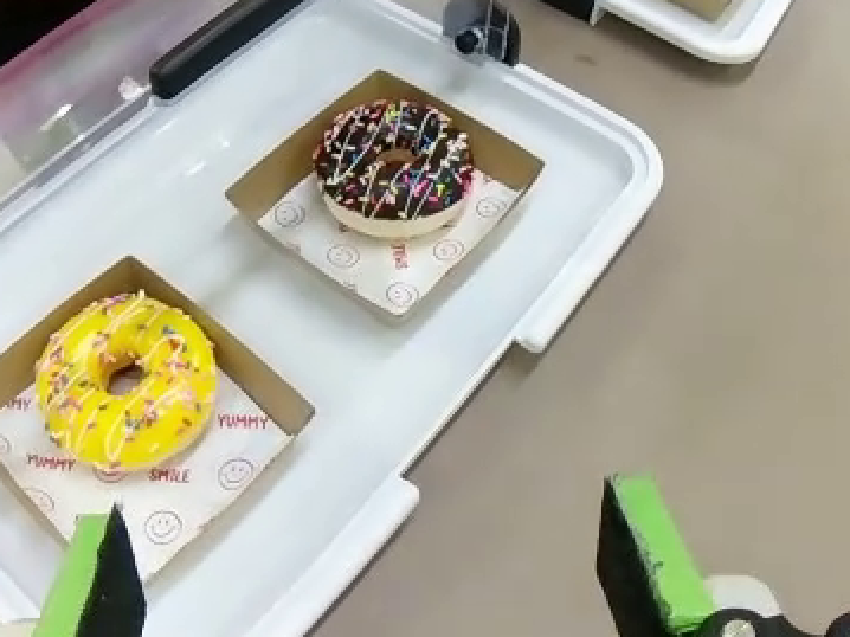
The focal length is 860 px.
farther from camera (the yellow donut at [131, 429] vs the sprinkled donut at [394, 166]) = sprinkled donut
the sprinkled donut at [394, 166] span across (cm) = 9.0
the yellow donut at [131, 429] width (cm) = 9.1
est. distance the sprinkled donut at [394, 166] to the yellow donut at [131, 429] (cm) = 20.6
